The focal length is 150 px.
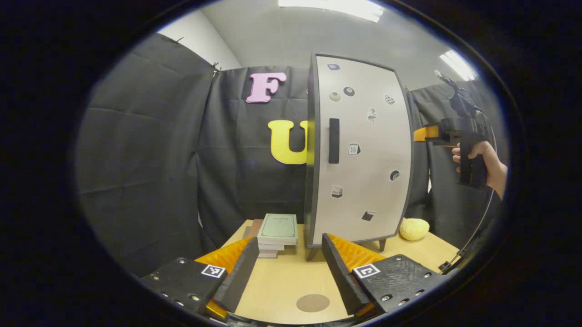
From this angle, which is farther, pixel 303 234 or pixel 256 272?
pixel 303 234

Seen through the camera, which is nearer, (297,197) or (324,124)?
(324,124)

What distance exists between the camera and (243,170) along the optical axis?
0.945m

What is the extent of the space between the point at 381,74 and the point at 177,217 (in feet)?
4.660

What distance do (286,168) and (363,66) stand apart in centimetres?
79.9

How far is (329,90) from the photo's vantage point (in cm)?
43.1

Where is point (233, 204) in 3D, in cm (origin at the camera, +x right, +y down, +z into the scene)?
(-40.4, 31.7, 96.0)

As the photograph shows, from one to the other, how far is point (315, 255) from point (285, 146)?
74.7cm

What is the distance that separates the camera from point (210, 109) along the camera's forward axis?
931 millimetres

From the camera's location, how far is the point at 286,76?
971 millimetres

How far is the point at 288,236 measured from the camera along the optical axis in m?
0.574

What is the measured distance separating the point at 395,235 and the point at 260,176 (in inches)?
34.32

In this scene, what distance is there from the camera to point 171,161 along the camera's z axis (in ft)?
2.243

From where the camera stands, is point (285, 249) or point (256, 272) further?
point (285, 249)

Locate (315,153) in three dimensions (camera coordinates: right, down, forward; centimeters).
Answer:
(8.4, -4.6, 45.7)

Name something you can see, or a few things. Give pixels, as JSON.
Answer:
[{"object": "counter", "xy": [282, 281]}]

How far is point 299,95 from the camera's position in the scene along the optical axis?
97.2 centimetres

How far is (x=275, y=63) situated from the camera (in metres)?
2.109
